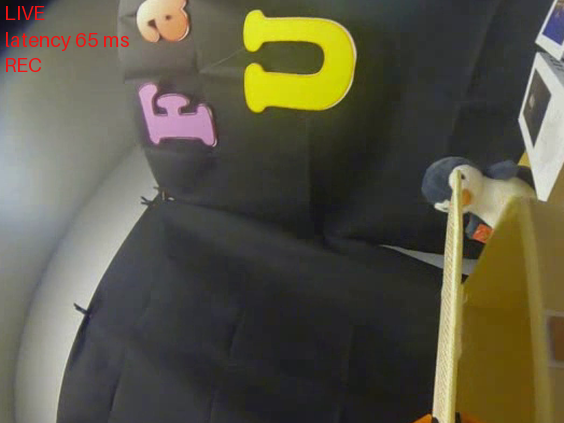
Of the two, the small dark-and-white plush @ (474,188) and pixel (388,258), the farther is pixel (388,258).
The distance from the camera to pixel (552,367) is 12.4 centimetres.
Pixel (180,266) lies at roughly 120.3 centimetres from the camera.
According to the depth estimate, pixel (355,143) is 95.5 centimetres from the camera.
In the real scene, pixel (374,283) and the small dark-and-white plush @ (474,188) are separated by 64.9 centimetres, point to point.
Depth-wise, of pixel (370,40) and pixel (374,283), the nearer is pixel (370,40).
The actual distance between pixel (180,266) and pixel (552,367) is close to 119.5 centimetres.
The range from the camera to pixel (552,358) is 12.7 centimetres.
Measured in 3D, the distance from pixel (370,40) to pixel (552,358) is 80.3 centimetres.
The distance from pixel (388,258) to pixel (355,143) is 45.1 centimetres.
